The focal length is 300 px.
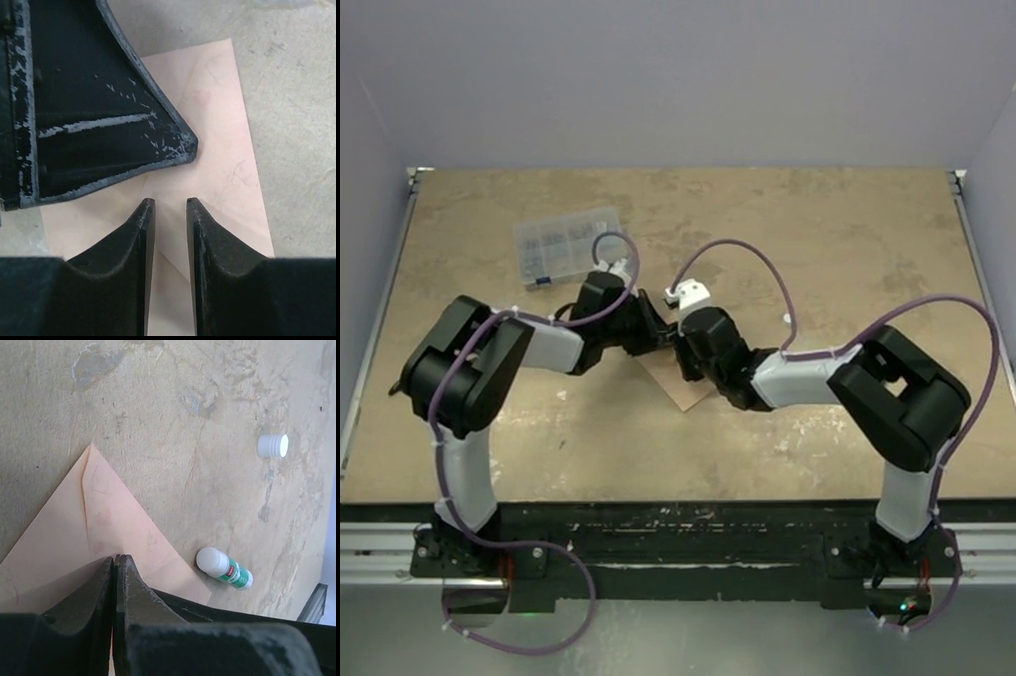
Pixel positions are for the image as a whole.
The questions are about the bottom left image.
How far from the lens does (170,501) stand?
18.6 cm

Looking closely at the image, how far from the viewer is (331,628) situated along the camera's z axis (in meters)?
0.13

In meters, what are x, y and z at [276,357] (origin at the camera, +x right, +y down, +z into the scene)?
(0.098, -0.137, 0.287)

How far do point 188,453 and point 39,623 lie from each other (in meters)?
0.17

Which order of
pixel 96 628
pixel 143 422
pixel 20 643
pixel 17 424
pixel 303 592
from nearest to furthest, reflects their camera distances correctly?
pixel 20 643 → pixel 96 628 → pixel 17 424 → pixel 143 422 → pixel 303 592

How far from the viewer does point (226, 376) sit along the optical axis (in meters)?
0.22

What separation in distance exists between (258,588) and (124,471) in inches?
10.23

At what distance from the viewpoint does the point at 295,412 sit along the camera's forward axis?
355mm

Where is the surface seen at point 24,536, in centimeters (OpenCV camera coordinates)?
(-5.5, 1.1, 11.0)

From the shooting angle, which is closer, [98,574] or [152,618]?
[152,618]

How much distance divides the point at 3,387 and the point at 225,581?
19.5 centimetres

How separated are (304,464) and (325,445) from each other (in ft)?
0.36

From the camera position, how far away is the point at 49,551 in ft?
0.39

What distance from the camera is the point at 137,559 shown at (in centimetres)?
16.8

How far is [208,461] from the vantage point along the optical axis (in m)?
0.21

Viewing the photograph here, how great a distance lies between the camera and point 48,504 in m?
0.12

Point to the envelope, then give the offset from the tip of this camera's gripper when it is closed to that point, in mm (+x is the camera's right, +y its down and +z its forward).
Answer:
[112, 516], offset (-3, -22, 1)

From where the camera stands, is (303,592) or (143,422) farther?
(303,592)
